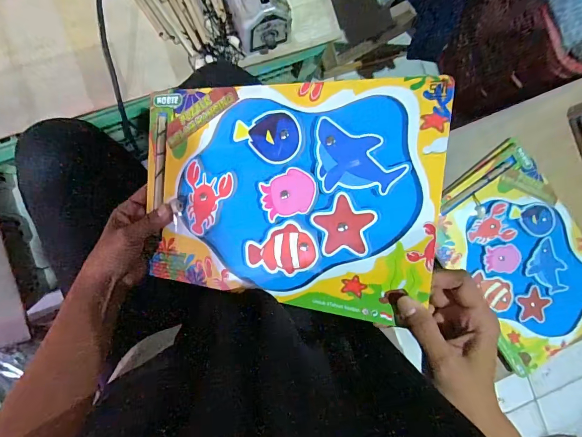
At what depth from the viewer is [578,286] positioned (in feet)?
1.811

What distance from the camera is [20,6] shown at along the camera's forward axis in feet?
1.588

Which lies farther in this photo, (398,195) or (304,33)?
(304,33)

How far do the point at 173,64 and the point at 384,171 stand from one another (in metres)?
0.388

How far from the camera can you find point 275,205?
0.336 meters

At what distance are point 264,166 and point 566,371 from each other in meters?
1.125

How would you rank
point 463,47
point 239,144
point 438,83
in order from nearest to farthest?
point 438,83 < point 239,144 < point 463,47

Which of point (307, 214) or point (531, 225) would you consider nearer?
point (307, 214)

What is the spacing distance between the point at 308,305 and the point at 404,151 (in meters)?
0.162

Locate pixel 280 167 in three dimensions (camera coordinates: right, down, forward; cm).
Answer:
(-1.0, -4.9, 33.5)

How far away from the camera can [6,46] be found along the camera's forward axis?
0.488 m

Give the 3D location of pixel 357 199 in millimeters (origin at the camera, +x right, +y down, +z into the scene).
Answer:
(59, -17, 307)

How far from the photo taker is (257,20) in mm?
467

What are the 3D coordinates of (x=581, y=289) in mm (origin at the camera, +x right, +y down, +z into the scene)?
(455, 112, 553)

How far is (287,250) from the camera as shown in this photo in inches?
13.16

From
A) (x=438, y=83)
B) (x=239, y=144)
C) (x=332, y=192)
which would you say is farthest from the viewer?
(x=239, y=144)

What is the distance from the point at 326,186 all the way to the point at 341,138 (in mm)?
44

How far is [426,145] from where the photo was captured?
28.1 centimetres

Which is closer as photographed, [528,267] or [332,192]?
[332,192]

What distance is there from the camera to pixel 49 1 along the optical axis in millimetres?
486

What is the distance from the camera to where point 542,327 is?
54.1 centimetres

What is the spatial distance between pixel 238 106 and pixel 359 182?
0.144m

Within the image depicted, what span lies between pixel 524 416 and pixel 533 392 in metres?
0.078
